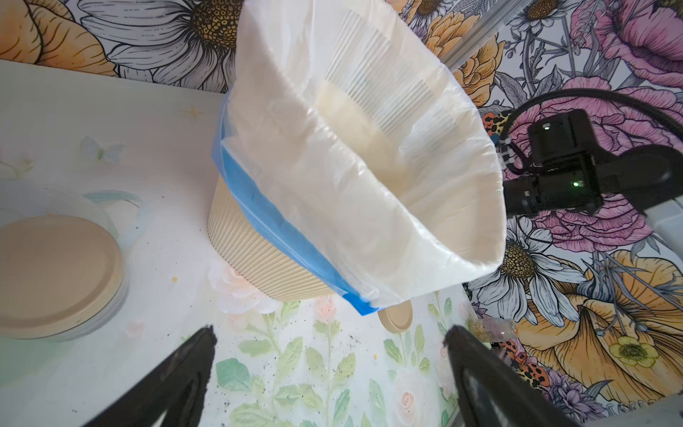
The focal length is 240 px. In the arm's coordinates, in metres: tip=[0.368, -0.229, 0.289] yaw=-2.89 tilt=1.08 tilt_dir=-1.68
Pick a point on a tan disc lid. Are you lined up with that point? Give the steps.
Tan disc lid: at (60, 255)
Spot straight below the gripper: (210, 346)
Offset right in the image ≈ -0.135 m
Offset up in the image ≈ 0.056 m
Image right, in the arm's axes = (cos(yaw), sin(yaw)) = (cos(-2.89), sin(-2.89)) = (-0.969, -0.249)
Image up, in the arm's axes = (-sin(yaw), cos(yaw)) = (0.249, -0.969)
Move = offset right × image right + offset up × image up = -0.135 × (-0.969, -0.249) + 0.056 × (0.249, -0.969) = (0.145, -0.021) m
Target = tip + move = (0.368, -0.229) + (0.145, -0.021) = (0.513, -0.250) m
Length of the move = √(0.145² + (-0.021)²) = 0.147 m
Lined up (within 0.02 m)? 0.147 ≥ 0.02, so no
